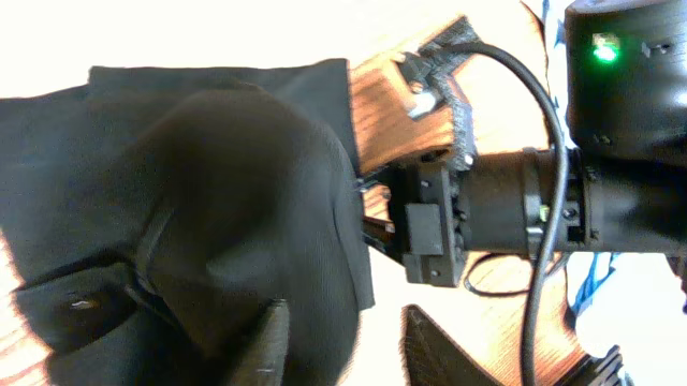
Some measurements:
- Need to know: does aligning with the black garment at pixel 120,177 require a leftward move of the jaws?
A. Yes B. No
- A
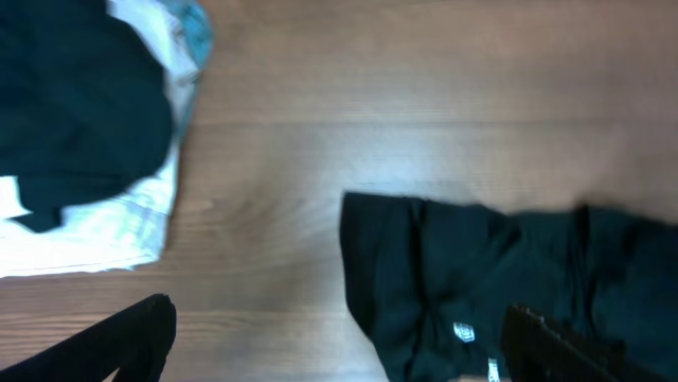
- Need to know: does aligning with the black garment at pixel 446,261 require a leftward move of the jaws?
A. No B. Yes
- A
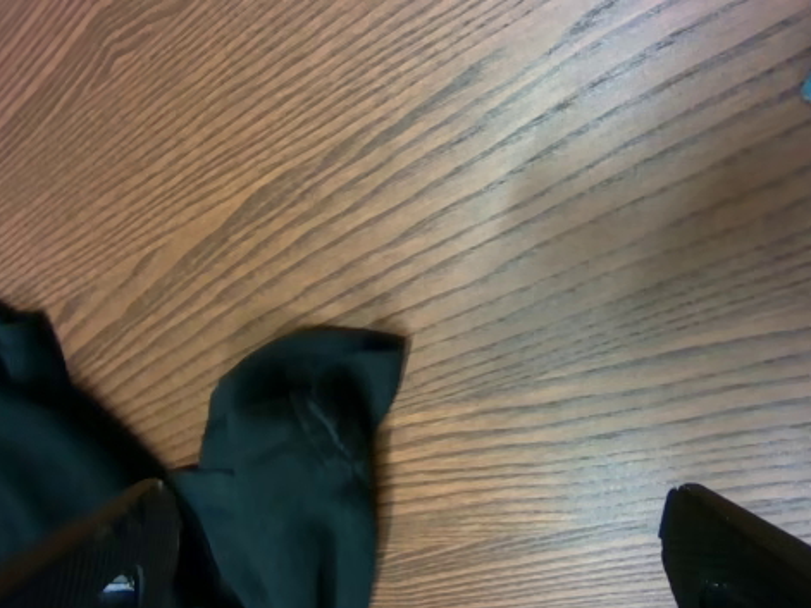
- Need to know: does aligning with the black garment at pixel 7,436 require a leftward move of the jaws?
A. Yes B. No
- A
